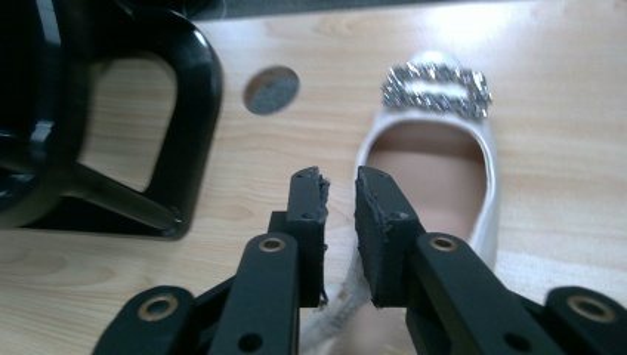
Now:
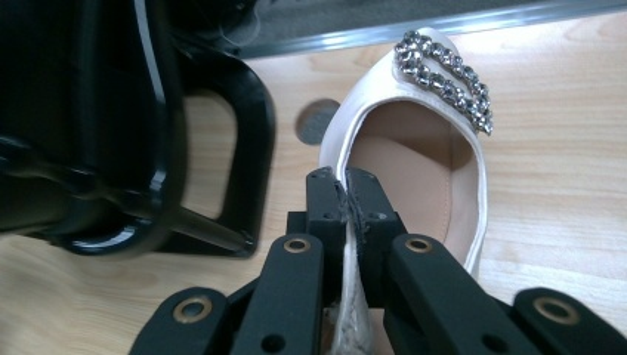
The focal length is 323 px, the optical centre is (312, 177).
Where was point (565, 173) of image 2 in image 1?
[528, 153]
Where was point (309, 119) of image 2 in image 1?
[261, 87]
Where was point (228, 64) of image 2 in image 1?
[173, 23]
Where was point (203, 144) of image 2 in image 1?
[137, 110]
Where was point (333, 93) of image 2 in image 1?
[288, 61]
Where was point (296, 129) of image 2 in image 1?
[245, 97]
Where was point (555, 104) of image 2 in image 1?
[519, 82]
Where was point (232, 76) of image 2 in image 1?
[178, 38]
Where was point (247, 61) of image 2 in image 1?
[196, 22]
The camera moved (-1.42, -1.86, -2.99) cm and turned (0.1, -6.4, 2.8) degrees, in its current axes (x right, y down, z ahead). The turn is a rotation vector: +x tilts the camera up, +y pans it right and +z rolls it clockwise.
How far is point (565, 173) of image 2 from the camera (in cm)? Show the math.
In image 1: (528, 153)
Lens distortion: small
Corrected for the turn = (528, 153) rotated by (-0.1, 6.4, -2.8) degrees = (583, 139)
Disparity in y = 139 - 173 = -34 px
Pixels from centre = 139 - 177 = -38 px
Depth = (focal length * move down - pixels from centre * move ahead) / disparity = (323 * (-1.86) - (-38) * (-2.99)) / (-34) = (-600.78 - 113.62) / (-34) = -714.4 / (-34) = 21.0 cm
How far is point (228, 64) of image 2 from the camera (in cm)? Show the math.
In image 1: (173, 23)
Lens distortion: small
Corrected for the turn = (173, 23) rotated by (-0.1, 6.4, -2.8) degrees = (207, 36)
Disparity in y = 36 - 64 = -28 px
Pixels from centre = 36 - 177 = -141 px
Depth = (focal length * move down - pixels from centre * move ahead) / disparity = (323 * (-1.86) - (-141) * (-2.99)) / (-28) = (-600.78 - 421.59) / (-28) = -1022.37 / (-28) = 36.5 cm
